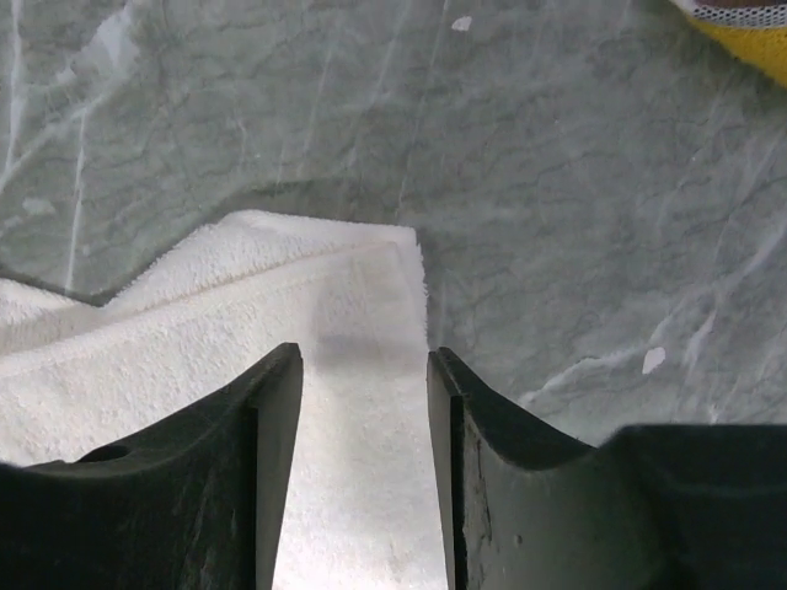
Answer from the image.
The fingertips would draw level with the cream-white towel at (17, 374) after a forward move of 0.008 meters.
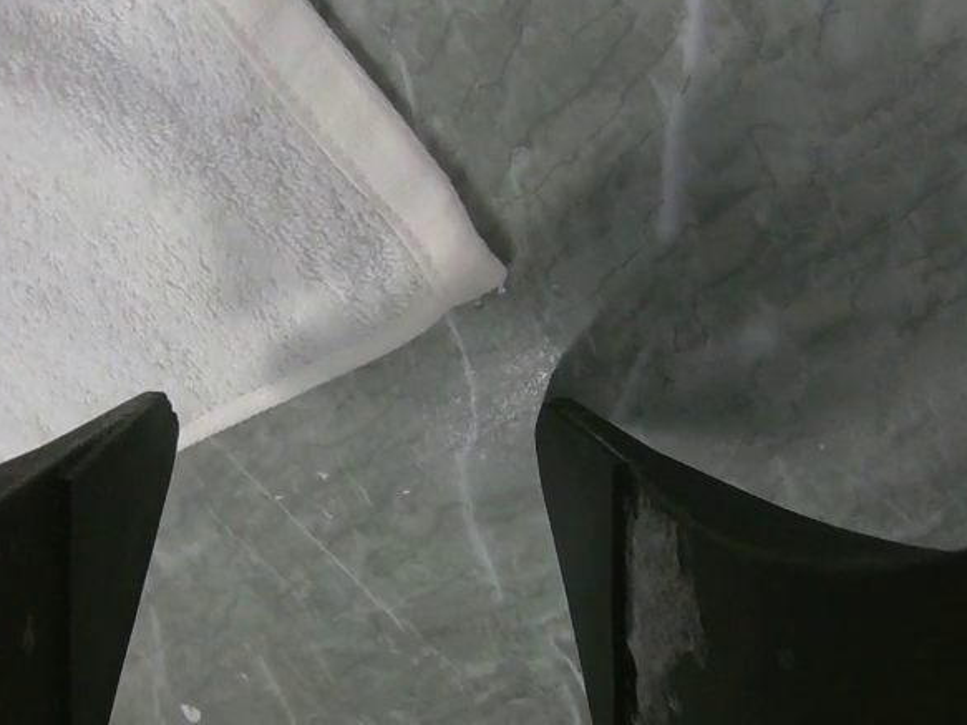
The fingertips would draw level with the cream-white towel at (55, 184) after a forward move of 0.052 meters.
